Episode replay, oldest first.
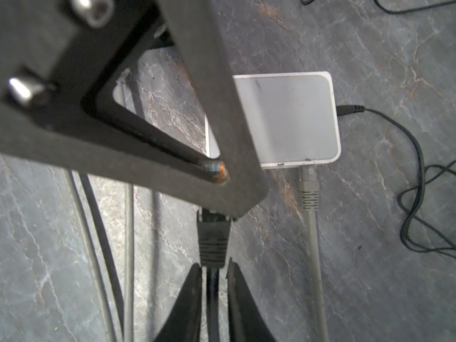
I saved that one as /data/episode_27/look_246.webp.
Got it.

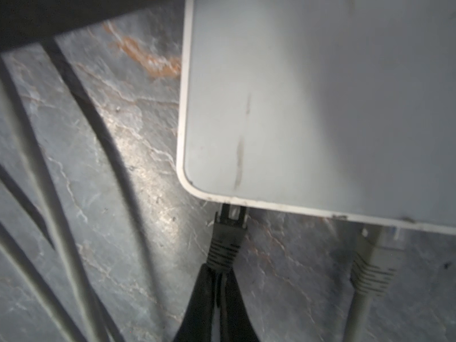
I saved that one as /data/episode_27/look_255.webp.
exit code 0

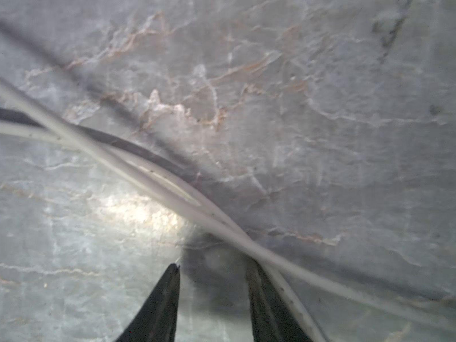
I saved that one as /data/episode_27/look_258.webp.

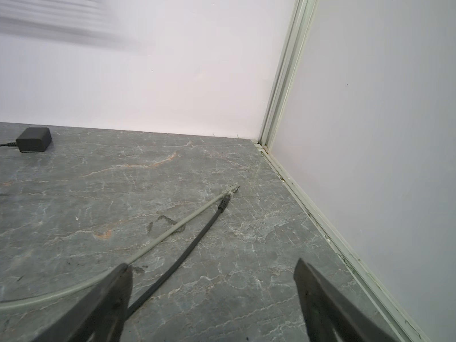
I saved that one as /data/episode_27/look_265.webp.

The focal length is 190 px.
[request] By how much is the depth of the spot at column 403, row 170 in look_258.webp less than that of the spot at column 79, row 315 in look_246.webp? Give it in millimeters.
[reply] 51 millimeters
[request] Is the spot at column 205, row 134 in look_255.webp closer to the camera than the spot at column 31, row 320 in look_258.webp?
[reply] yep
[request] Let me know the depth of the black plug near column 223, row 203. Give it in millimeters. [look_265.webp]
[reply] 302 millimeters
